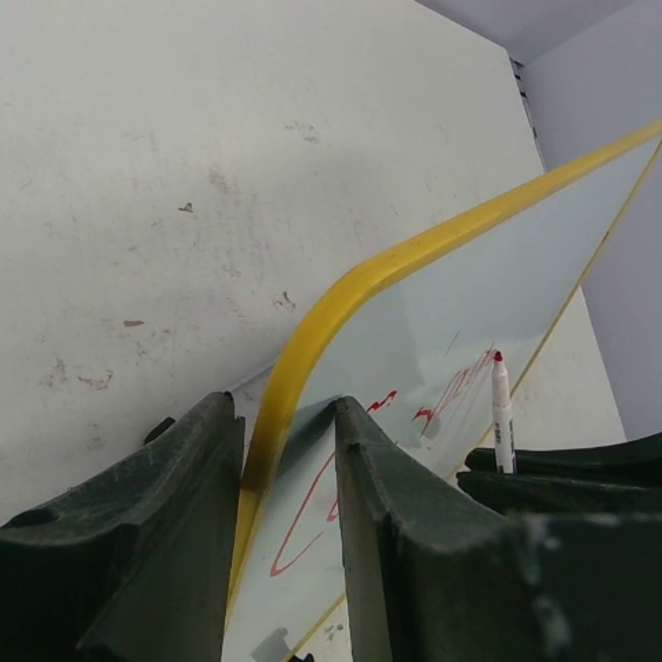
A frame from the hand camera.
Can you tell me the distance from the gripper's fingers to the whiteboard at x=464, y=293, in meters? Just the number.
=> 0.070
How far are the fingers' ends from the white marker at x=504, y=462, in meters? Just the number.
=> 0.235
